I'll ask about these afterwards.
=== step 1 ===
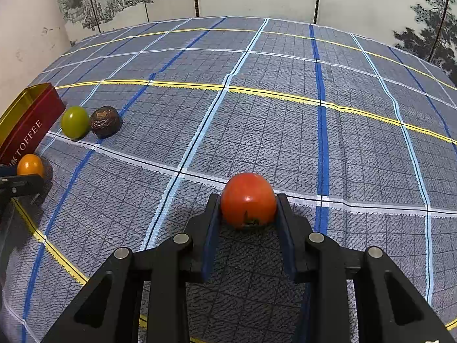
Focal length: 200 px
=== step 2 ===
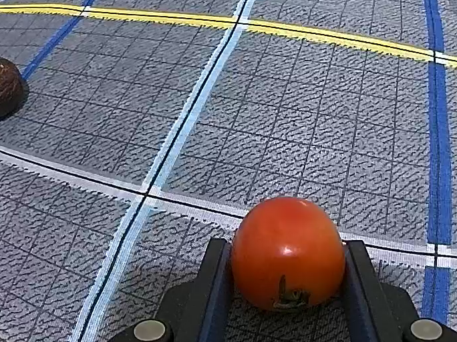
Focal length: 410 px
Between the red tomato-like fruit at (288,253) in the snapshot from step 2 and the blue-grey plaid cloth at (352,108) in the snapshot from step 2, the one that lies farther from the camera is the blue-grey plaid cloth.
